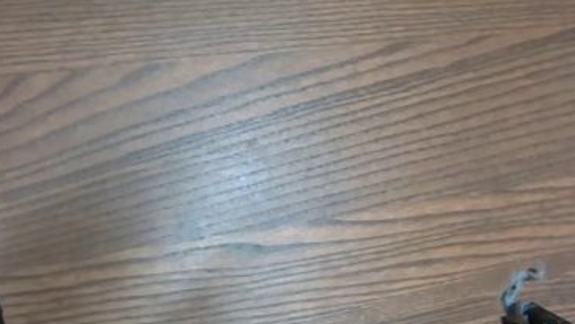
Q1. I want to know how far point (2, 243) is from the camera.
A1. Roughly 11.7 in.

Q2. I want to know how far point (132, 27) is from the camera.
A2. Roughly 13.2 in.

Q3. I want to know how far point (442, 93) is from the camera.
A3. Roughly 15.2 in.

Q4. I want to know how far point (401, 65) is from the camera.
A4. Roughly 15.0 in.

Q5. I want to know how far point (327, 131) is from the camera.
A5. Roughly 14.1 in.

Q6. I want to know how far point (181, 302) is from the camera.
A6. Roughly 12.5 in.

